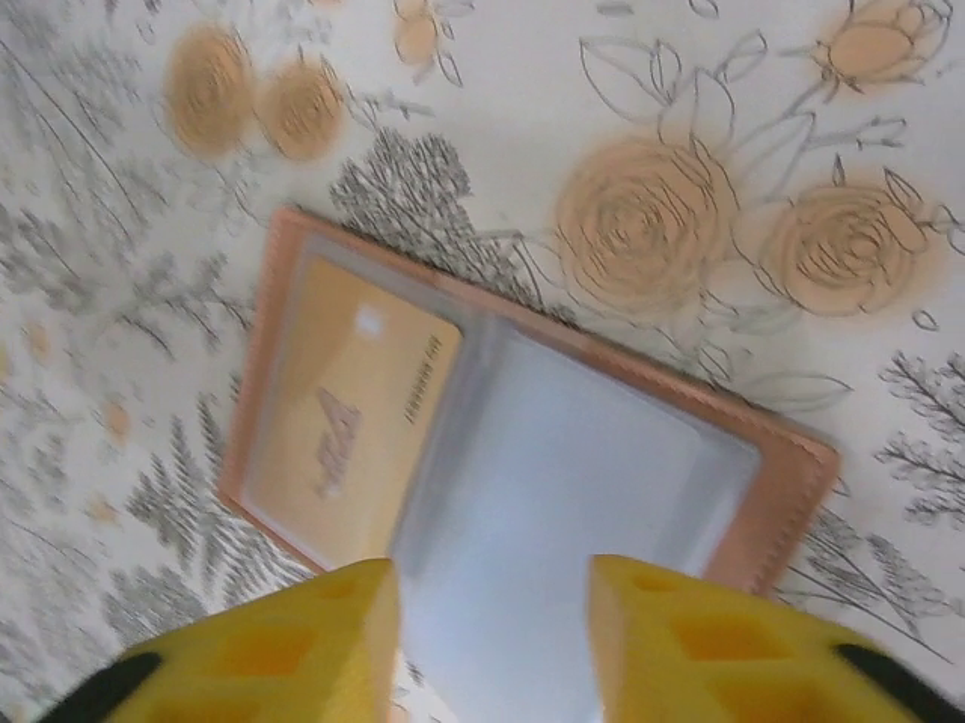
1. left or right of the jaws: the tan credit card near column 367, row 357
Left.
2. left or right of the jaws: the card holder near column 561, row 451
Right.
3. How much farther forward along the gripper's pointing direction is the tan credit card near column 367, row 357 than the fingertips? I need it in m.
About 0.085 metres.
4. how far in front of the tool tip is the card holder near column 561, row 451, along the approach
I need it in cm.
About 5.6 centimetres.
